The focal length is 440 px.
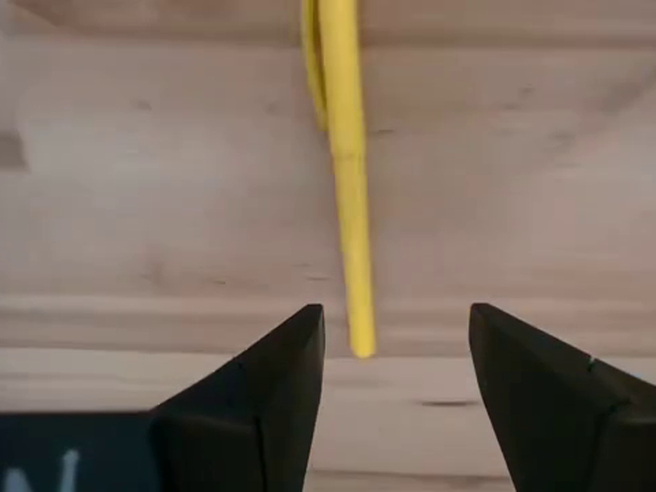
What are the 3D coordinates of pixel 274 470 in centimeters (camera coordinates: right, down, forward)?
(-0.8, 3.4, 6.6)

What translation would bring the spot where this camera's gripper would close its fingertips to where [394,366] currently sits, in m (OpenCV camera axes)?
(0.007, 0.026, 0.059)

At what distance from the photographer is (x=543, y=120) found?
0.139 m

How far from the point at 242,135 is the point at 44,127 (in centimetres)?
6.3

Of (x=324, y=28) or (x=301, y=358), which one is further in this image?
(x=324, y=28)

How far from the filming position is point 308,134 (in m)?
0.144

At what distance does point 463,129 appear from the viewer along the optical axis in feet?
0.461

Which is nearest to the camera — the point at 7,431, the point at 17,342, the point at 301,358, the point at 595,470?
the point at 7,431

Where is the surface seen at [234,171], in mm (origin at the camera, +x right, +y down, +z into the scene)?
(-30, -24, 148)

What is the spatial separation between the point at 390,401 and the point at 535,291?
0.228 ft

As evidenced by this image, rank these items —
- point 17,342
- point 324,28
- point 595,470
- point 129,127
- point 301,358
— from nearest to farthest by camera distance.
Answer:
point 595,470
point 301,358
point 324,28
point 129,127
point 17,342

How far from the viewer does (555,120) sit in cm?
13.9

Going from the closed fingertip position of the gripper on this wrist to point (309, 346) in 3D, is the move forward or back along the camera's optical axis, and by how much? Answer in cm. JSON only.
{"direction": "back", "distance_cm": 2.3}

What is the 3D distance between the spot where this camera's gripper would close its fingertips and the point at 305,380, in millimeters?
34

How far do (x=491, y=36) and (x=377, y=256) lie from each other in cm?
7.9

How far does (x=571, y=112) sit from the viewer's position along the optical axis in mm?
138

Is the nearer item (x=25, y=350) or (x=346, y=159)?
(x=346, y=159)

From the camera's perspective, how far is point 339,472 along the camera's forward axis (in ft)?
0.604

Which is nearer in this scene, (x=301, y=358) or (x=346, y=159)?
(x=301, y=358)

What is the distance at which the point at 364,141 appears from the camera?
14.3 cm

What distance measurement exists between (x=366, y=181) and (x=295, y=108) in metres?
0.032

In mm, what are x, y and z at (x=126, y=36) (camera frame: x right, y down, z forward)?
(-61, -63, 138)

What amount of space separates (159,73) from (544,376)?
5.32 inches

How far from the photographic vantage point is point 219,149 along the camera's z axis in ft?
0.481

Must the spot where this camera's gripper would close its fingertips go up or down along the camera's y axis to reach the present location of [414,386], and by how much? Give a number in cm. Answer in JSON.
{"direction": "down", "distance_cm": 3.5}

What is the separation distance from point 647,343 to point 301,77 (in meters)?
0.161

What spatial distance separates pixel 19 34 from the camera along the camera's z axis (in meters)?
0.140
